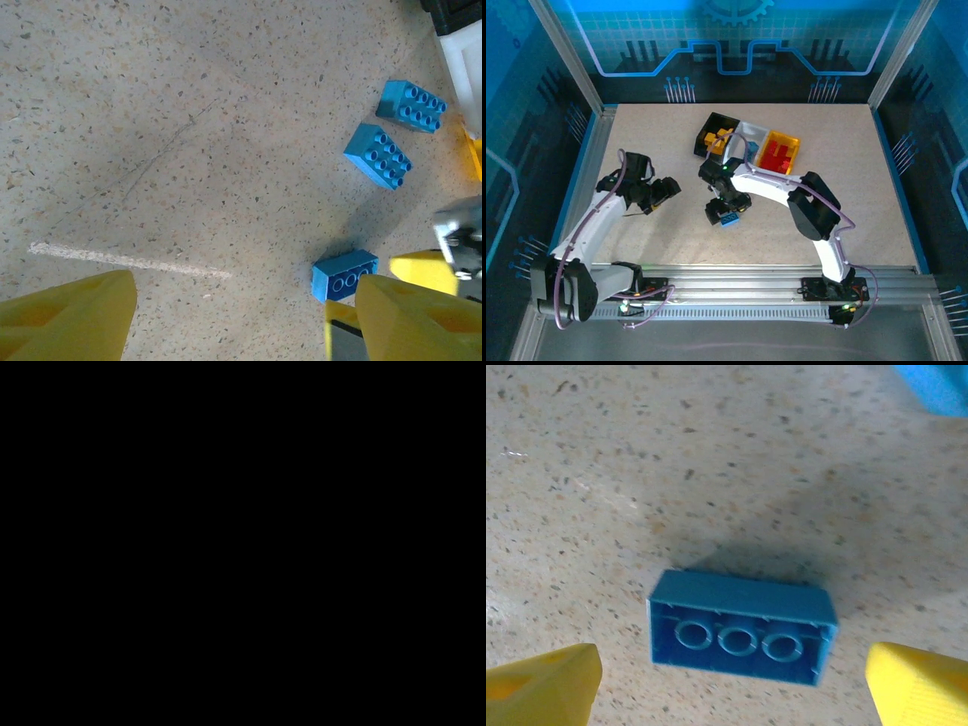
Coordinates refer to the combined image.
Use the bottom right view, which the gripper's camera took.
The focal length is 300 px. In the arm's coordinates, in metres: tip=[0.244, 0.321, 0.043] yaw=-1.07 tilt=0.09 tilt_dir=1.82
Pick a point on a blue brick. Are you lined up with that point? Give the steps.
Blue brick: at (742, 628)
Where the gripper would land: (735, 632)
Error right in the image ≈ 0.002 m
Error up in the image ≈ 0.002 m
Image right, in the arm's axes = (cos(yaw), sin(yaw)) = (cos(-1.07), sin(-1.07)) = (0.480, -0.877)
Image up, in the arm's axes = (-sin(yaw), cos(yaw)) = (0.877, 0.480)
Move = error right × image right + error up × image up = 0.002 × (0.480, -0.877) + 0.002 × (0.877, 0.480) = (0.003, -0.001) m
New position = tip + move = (0.244, 0.321) + (0.003, -0.001) = (0.247, 0.320) m
Length of the move = √(0.003² + (-0.001)²) = 0.003 m
Lined up (within 0.02 m)? 0.003 < 0.02, so yes
